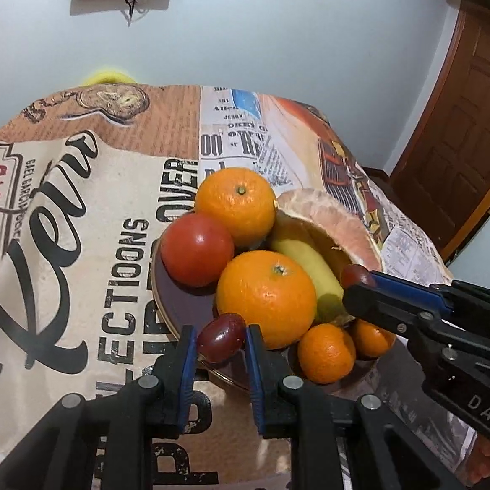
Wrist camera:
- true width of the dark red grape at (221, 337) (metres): 0.027
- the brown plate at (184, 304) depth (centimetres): 16.1
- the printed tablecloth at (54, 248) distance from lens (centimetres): 17.9
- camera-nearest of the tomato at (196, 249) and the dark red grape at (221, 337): dark red grape
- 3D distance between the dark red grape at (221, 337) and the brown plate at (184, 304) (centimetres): 5.2
